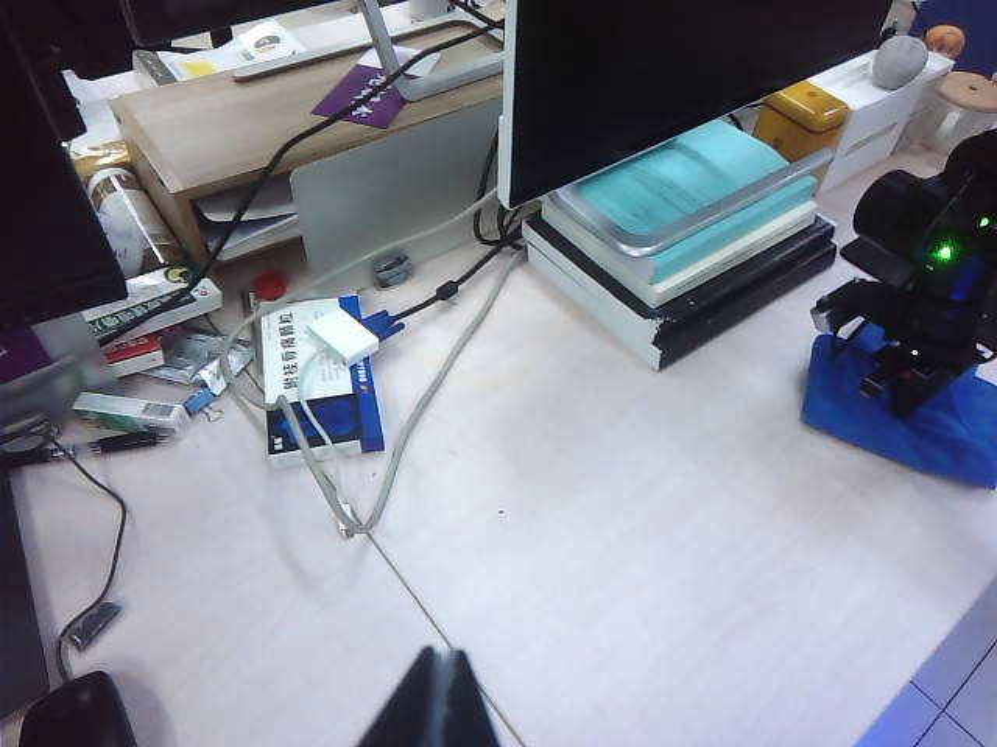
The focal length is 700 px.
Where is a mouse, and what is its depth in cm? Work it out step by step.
Location: (81, 715)
Edges: (30, 708), (123, 708)
Span in pixels = 123 - 30 = 93 px
Real span: about 6.4 cm
Depth = focal length * real span / span in pixels = 700 * 6.4 / 93 = 48.2 cm
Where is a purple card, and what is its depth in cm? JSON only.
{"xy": [379, 112], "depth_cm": 76.0}
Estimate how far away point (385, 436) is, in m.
0.645
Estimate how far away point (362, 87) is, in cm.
79.4
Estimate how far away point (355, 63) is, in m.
0.837
